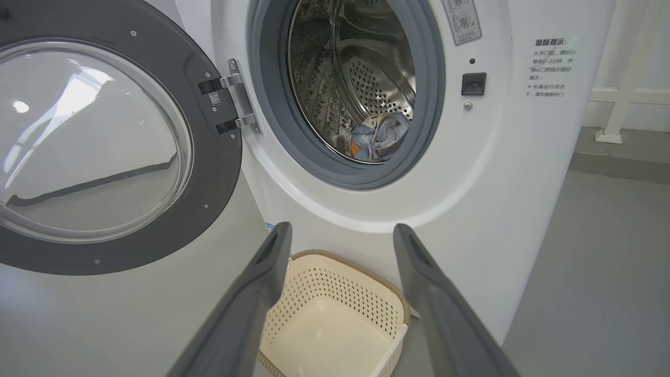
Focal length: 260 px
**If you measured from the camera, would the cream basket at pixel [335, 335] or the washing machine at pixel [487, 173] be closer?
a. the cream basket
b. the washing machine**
b.

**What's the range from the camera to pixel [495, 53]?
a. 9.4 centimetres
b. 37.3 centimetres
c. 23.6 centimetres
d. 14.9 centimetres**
c.

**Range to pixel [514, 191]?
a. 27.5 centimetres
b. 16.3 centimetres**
a.

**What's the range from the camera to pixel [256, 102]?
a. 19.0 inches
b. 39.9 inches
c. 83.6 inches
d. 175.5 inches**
a.

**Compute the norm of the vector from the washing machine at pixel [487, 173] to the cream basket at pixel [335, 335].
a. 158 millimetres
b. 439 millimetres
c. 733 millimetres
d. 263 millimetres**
b.

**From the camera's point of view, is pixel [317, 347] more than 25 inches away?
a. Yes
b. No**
b.

